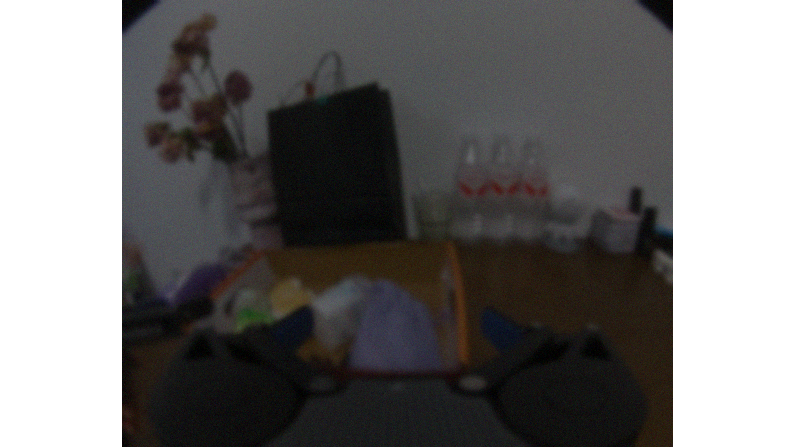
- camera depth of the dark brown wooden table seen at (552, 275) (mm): 376
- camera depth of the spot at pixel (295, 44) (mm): 418
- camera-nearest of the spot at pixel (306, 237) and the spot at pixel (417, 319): spot at pixel (417, 319)
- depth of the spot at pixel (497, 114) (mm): 426
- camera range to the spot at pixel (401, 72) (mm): 425
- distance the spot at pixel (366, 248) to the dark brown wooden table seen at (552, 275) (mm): 313
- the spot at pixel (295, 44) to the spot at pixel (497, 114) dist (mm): 480
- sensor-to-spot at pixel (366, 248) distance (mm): 386
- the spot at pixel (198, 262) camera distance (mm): 820
